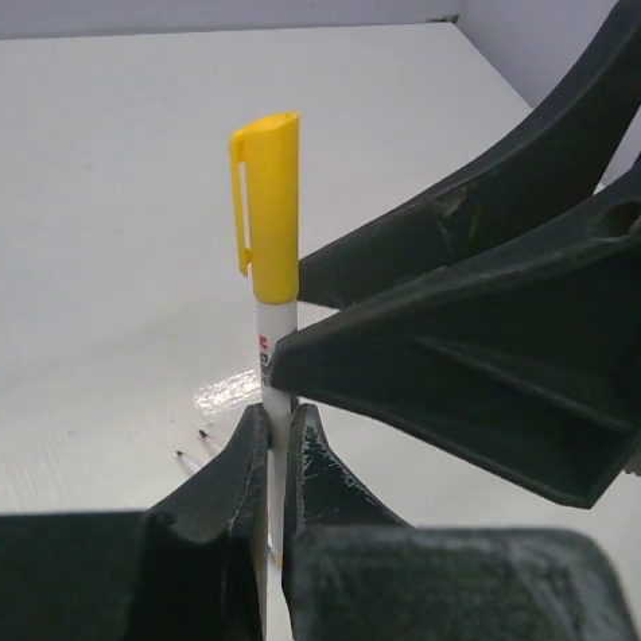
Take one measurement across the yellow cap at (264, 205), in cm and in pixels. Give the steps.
Physical size ≈ 4.0 cm
Edges: (264, 117), (264, 302)
Apparent size = 302 - 117 = 185 px
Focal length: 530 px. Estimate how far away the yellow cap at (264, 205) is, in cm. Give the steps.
Depth = focal length * physical size / apparent size = 530 * 4.0 / 185 = 11.5 cm
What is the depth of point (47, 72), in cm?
47.2
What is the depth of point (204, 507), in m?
0.081
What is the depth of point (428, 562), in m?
0.033
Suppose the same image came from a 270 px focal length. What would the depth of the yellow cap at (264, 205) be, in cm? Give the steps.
Depth = focal length * physical size / apparent size = 270 * 4.0 / 185 = 5.8 cm
